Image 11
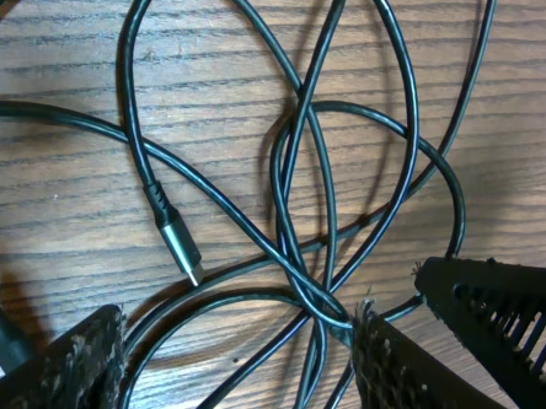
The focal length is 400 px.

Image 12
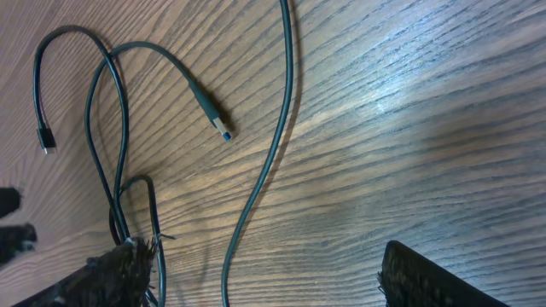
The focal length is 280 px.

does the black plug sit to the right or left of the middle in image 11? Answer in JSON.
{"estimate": "left"}

